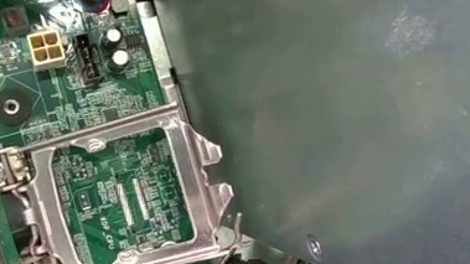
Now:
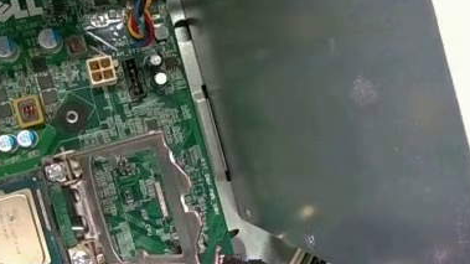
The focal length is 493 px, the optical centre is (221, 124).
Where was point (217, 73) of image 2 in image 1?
[188, 54]
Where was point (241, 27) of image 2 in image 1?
out of view
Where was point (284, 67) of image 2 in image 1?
[280, 24]
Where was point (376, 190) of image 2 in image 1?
[424, 176]
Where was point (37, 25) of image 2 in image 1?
out of view
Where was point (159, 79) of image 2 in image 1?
[118, 59]
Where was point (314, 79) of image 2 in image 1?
[325, 32]
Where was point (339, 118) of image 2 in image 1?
[364, 80]
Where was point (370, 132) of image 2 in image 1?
[417, 93]
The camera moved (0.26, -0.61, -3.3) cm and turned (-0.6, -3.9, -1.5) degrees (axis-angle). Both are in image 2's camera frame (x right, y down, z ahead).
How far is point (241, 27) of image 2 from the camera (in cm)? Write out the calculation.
Same point in image 1: out of view, so can't triangulate
Depth by eye ≈ 15.9 cm
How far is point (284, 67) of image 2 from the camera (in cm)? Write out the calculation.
Same point in image 1: (280, 24)
Lens distortion: small
With the camera's turn undone = (280, 24) rotated by (0.6, 3.9, 1.5) degrees = (317, 20)
Shift in y = 20 − 67 = -47 px
Pixels from centre = 20 − 124 = -104 px
Depth = (focal length × move down − pixels from centre × move ahead) ÷ shift = (493 × (-0.61) − (-104) × (-3.3)) ÷ (-47) = (-300.73 − 343.2) ÷ (-47) = -643.93 ÷ (-47) = 13.7 cm
